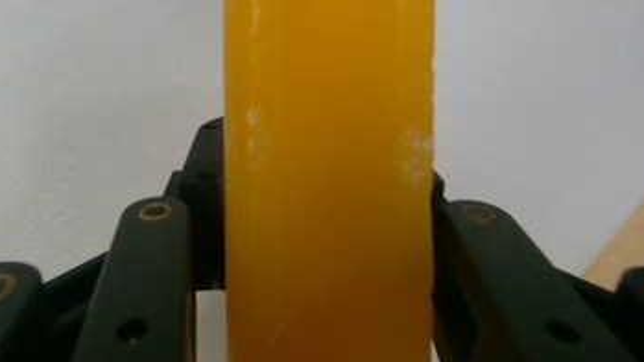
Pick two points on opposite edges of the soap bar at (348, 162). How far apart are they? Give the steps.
Real size ≈ 3.7 cm
Endpoints: (226, 162), (430, 162)
Apparent size = 430 - 226 = 204 px
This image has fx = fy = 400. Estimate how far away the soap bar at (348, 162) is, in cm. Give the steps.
Distance from the camera = focal length * real size / apparent size = 400 * 3.7 / 204 = 7.3 cm
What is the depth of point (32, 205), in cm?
14.8
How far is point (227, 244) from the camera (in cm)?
7.6
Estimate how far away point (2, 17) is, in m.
0.156
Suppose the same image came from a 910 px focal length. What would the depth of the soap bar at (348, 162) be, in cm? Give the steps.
Distance from the camera = focal length * real size / apparent size = 910 * 3.7 / 204 = 16.5 cm
